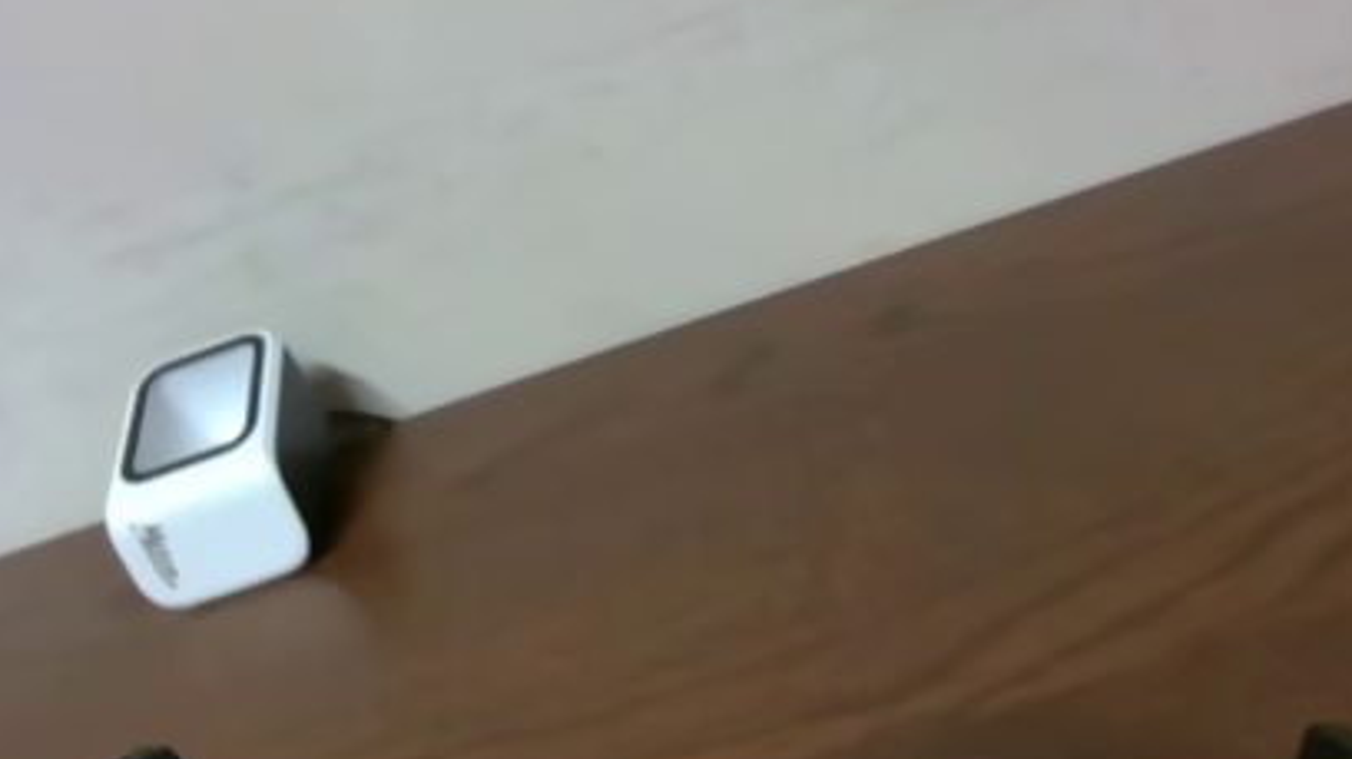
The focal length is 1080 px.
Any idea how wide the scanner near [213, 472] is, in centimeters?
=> 12 cm
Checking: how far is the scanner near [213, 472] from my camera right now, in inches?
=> 19 in
